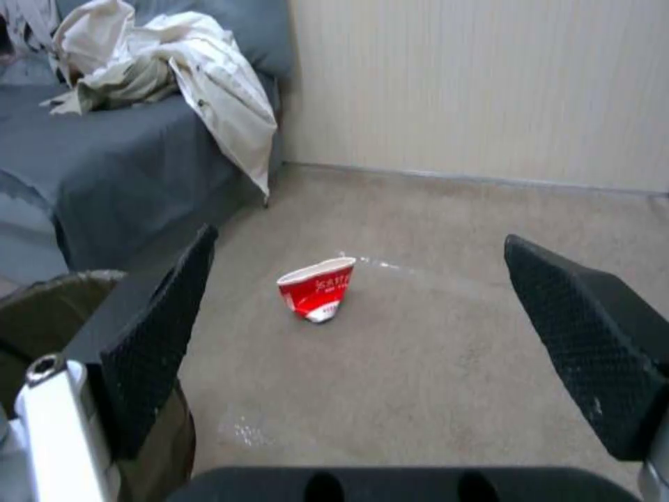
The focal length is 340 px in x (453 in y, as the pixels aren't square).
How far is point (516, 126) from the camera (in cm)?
96.8
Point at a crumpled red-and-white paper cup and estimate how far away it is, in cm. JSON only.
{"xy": [317, 287], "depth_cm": 68.5}
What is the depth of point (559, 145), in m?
0.94
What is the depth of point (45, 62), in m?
1.33
